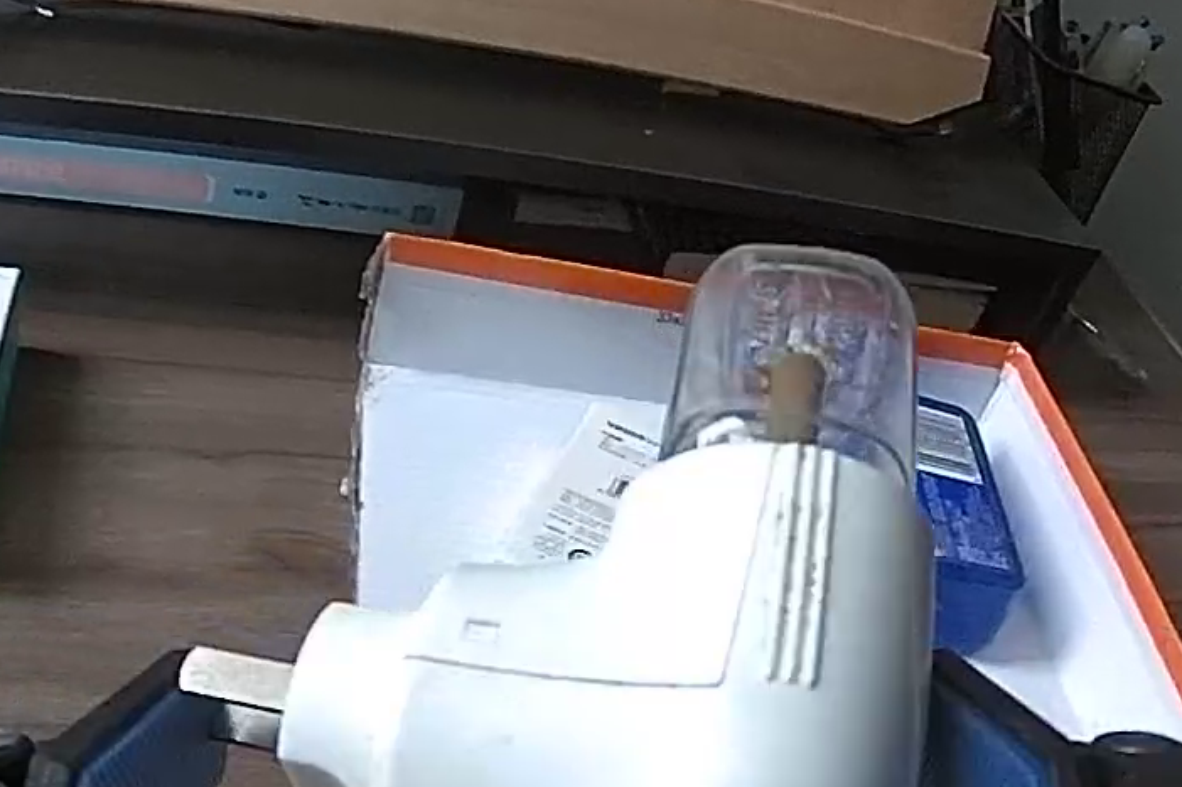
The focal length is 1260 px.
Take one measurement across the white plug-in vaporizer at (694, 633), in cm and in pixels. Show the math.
Physical size ≈ 5.1 cm
Edges: (418, 609), (931, 654)
Size in pixels = √((931 - 418)² + (654 - 609)²) = 515 px
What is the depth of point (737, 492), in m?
0.123
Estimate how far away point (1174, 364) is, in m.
0.577
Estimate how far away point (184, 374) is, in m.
0.385
